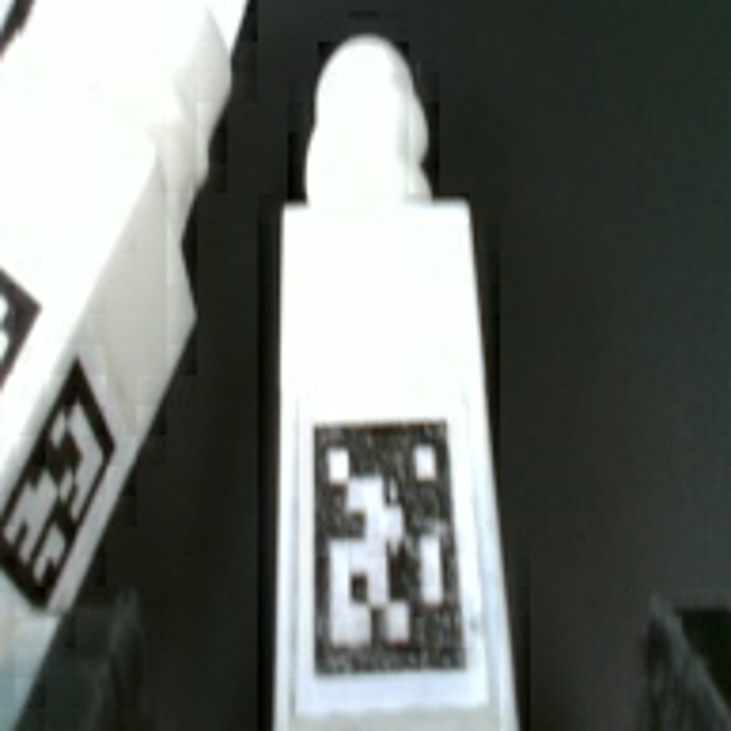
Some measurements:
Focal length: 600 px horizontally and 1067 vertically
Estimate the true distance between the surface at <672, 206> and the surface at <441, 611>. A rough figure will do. 0.09 metres
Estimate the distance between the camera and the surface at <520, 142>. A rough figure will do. 0.14 metres
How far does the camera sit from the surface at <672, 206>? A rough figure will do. 0.14 metres
